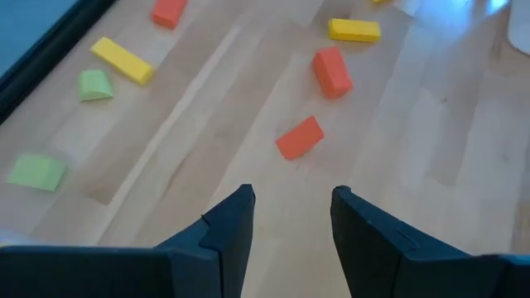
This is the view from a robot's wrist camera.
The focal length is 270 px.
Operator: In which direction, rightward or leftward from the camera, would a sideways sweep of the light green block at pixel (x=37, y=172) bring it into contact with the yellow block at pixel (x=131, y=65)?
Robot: Rightward.
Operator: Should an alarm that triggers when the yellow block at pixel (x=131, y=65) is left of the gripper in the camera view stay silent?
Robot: No.
